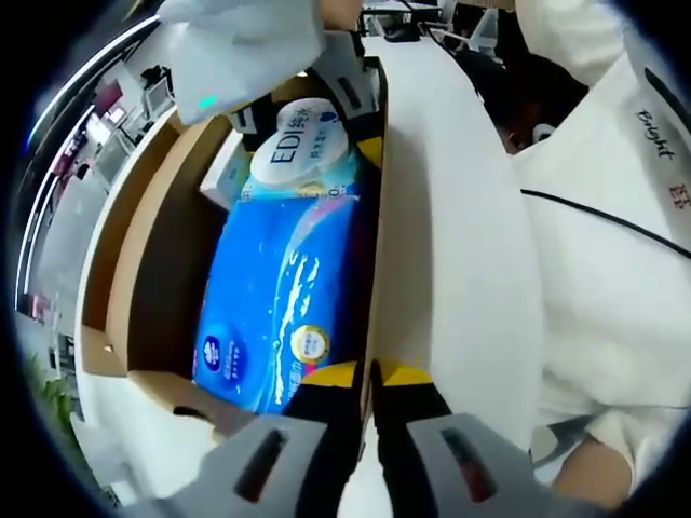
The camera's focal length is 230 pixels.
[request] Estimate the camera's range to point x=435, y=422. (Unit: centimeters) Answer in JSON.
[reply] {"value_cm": 5.5}
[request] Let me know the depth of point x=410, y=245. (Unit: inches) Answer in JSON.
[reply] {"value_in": 7.0}
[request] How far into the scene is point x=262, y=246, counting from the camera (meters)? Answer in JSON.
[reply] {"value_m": 0.125}
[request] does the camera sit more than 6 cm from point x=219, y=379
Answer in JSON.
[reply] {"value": true}
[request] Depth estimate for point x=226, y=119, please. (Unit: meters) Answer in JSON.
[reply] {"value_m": 0.163}
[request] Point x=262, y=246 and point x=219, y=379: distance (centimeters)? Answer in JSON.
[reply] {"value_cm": 8.5}
